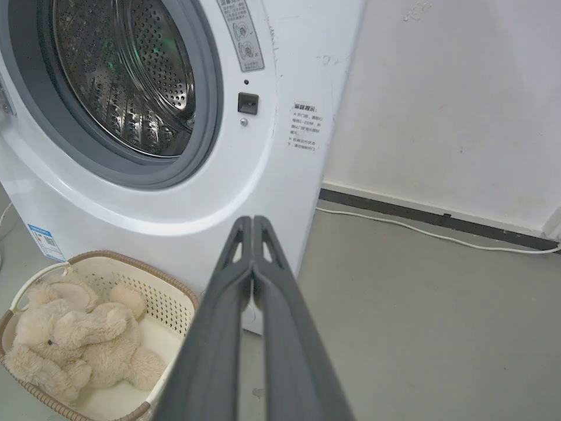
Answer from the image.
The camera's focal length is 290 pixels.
Tell which is farther away: the surface at (415, 200) or the bear at (74, 342).
[a] the bear at (74, 342) [b] the surface at (415, 200)
Answer: b
how far is the surface at (464, 220) from the bear at (74, 342) in real life
[a] 2.058m [b] 1.008m [c] 4.203m [d] 0.494m
Answer: b
Which of the basket at (165, 295) and the surface at (551, 124) is at the greater distance from the camera?
[a] the basket at (165, 295) [b] the surface at (551, 124)
Answer: b
The surface at (464, 220) is further than the surface at (426, 378) by how much?
[a] 0.293m [b] 0.458m
Answer: a
Can you measure the basket at (165, 295) to the surface at (486, 233)?
[a] 0.568m [b] 0.919m
Answer: b
Estimate the camera's range to the surface at (486, 233).
[a] 2.747m [b] 0.911m [c] 1.582m
Answer: b
Work out which of the surface at (502, 88) and the surface at (380, 207) is closer to the camera.
[a] the surface at (380, 207) [b] the surface at (502, 88)
Answer: b
